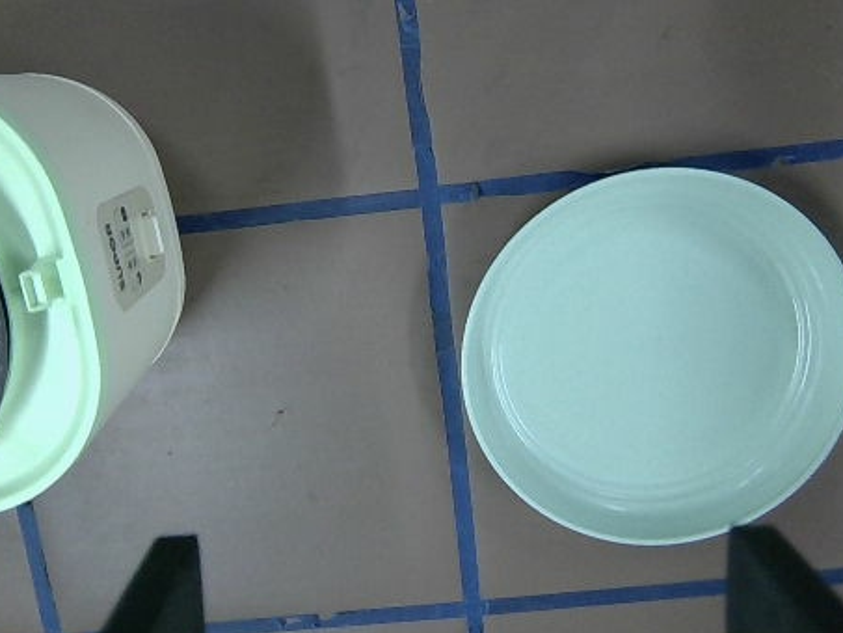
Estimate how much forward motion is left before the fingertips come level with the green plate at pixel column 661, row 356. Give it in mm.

290 mm.

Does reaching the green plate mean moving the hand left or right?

Right.

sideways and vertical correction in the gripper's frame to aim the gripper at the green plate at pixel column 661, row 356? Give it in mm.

127 mm to the right, 32 mm down.

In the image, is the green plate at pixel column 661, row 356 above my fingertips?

Yes.

